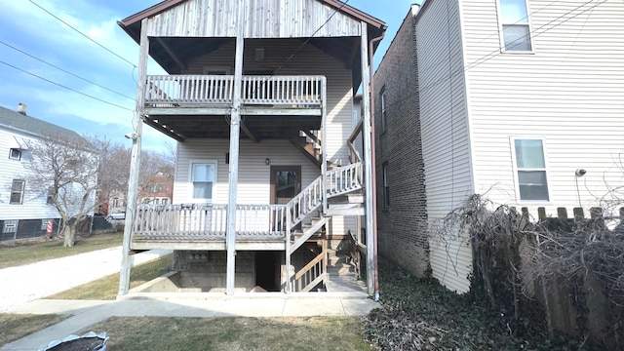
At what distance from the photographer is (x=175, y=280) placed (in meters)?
9.31

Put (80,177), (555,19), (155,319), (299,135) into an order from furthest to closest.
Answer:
(80,177) > (299,135) > (555,19) > (155,319)

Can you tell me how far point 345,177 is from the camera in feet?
25.6

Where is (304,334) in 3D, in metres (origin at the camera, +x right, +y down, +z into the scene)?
(-0.13, 2.80, 4.86)

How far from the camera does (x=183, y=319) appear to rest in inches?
222

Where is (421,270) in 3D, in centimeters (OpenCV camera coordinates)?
(336, 292, 849)

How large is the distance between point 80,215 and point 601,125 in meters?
25.0

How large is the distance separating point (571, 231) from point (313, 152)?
7.09 meters

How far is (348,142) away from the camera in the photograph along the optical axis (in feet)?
33.3

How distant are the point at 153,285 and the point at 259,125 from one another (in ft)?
18.5

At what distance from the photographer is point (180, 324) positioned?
5379 mm

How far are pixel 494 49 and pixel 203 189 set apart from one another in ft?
32.7

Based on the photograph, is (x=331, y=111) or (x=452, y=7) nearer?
(x=452, y=7)

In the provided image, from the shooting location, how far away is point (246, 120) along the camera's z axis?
8.62 m

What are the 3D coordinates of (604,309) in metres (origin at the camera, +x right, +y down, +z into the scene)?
(3.48, 1.59, 3.29)

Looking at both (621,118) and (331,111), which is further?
(331,111)

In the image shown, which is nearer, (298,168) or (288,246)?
(288,246)

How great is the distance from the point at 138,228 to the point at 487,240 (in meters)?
8.53

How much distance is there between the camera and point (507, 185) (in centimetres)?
609

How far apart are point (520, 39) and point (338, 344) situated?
26.1 feet

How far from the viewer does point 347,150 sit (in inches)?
417

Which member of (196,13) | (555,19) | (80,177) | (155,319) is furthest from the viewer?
(80,177)

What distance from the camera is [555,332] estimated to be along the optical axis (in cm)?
387
